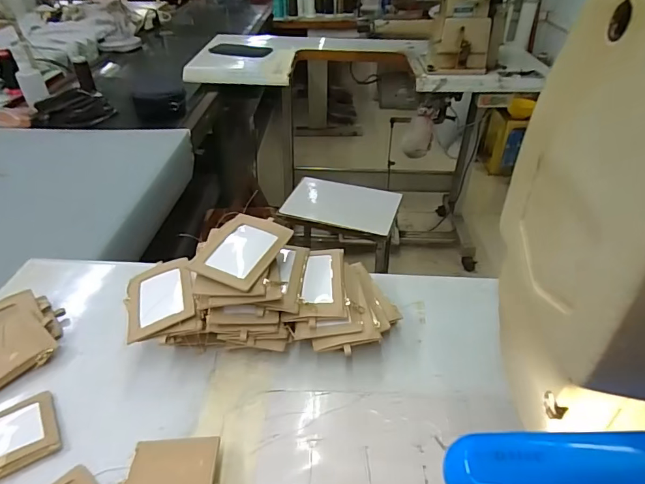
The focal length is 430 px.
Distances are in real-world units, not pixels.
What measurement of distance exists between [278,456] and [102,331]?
0.892 ft

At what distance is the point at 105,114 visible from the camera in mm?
1189

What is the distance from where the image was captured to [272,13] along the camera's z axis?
2095 mm

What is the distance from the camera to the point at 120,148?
3.959 feet

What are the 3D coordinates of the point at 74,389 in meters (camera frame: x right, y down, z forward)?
(-0.261, 0.155, 0.451)

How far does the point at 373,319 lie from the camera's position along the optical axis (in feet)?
1.59

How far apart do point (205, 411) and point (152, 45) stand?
2.04 meters

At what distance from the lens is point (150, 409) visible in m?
0.44

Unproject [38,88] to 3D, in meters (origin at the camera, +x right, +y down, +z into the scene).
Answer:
(-0.821, -0.443, 1.237)

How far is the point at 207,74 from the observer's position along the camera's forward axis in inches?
52.98

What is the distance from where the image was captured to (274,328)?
46.4cm

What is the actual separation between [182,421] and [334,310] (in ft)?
0.62

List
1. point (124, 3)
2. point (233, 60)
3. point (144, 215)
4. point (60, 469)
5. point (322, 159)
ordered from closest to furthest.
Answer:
1. point (60, 469)
2. point (144, 215)
3. point (233, 60)
4. point (124, 3)
5. point (322, 159)

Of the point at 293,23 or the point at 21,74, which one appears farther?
the point at 293,23

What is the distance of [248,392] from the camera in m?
0.46

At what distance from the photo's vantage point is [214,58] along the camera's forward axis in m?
1.41

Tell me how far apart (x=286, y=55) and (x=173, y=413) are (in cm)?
127.0

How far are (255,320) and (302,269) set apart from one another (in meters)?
0.09

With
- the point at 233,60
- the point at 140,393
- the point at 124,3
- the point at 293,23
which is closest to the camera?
the point at 140,393

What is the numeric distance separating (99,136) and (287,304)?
997 mm

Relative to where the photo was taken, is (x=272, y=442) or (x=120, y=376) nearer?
(x=272, y=442)

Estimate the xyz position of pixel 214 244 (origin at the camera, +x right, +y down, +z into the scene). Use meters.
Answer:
(-0.120, 0.003, 0.477)

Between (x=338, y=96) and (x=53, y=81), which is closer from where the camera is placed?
(x=53, y=81)
